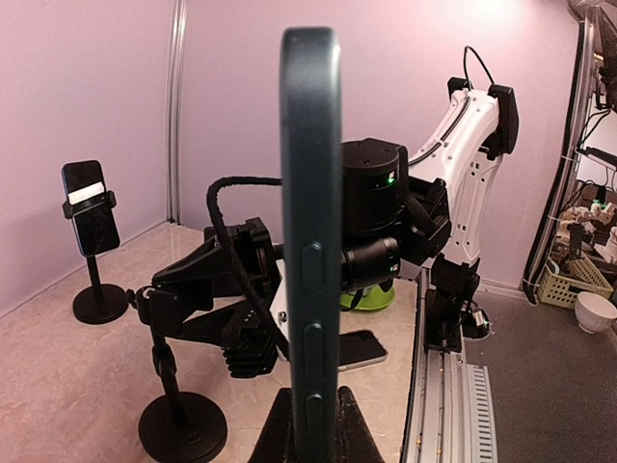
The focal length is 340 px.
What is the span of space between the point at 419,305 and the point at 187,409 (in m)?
0.498

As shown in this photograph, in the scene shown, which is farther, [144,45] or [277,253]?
[144,45]

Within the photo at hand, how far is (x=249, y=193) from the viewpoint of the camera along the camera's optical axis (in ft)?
2.958

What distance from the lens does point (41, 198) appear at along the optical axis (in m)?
0.536

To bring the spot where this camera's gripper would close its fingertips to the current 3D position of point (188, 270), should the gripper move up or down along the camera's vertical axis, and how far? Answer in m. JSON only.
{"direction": "up", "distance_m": 0.022}

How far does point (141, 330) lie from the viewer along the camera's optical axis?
0.511 m

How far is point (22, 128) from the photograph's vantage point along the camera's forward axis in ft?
1.500

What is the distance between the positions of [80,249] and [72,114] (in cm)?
34.5

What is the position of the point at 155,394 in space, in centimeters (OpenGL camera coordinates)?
(-21.1, -22.3, -39.8)

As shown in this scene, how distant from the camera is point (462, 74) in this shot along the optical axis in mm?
645

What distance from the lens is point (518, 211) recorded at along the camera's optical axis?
2.324 feet

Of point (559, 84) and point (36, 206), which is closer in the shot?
point (36, 206)

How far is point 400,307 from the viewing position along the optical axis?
2.189 feet

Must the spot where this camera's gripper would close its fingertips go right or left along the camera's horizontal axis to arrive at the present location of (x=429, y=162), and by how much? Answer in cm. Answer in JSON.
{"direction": "right", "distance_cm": 12.7}

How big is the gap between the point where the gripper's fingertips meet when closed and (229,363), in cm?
10.2

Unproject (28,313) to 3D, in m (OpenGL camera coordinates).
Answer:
(-0.528, -0.154, -0.474)

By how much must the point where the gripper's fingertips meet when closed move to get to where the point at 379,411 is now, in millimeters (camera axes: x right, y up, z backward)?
(95, -197, -326)

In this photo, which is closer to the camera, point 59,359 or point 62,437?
point 62,437

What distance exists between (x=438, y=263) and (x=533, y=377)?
279mm

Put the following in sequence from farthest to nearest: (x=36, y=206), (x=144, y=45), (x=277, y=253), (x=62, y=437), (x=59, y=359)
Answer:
(x=144, y=45), (x=36, y=206), (x=59, y=359), (x=62, y=437), (x=277, y=253)

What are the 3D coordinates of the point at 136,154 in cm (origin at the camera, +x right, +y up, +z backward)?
(-44.7, 19.9, -78.8)

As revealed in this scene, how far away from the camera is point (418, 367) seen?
50.7cm

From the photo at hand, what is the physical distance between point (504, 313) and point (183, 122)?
961 mm

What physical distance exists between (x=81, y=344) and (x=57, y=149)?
0.395 m

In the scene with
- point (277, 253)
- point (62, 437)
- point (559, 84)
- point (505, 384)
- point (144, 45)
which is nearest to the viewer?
point (277, 253)

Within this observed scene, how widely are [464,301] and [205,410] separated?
0.483m

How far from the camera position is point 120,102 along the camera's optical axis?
2.257 feet
